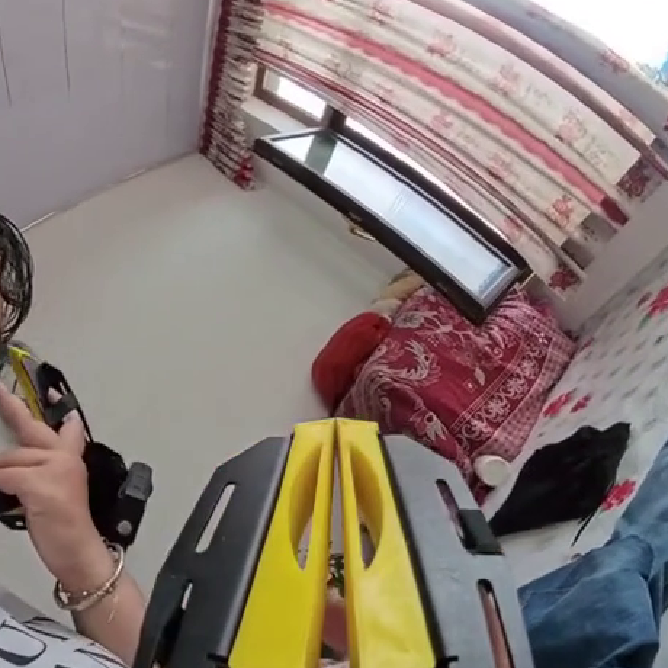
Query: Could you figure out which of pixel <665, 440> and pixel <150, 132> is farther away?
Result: pixel <150, 132>
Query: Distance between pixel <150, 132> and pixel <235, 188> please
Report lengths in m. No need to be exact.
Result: around 0.7 meters
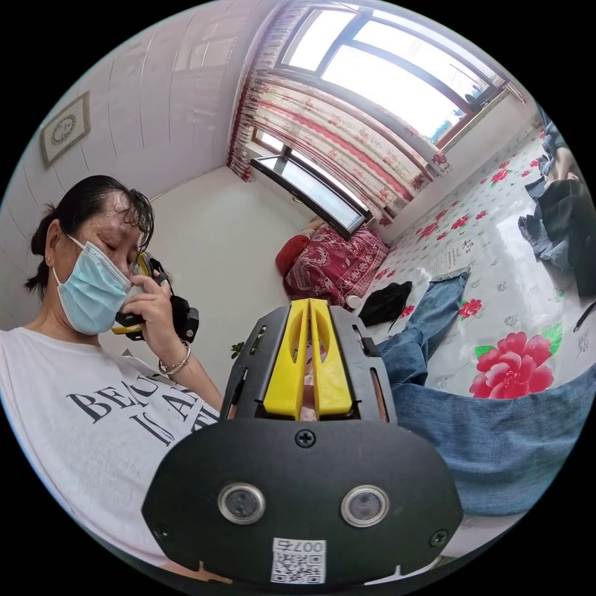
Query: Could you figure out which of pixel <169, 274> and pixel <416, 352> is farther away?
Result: pixel <169, 274>
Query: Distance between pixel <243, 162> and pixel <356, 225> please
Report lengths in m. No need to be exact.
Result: around 1.9 meters
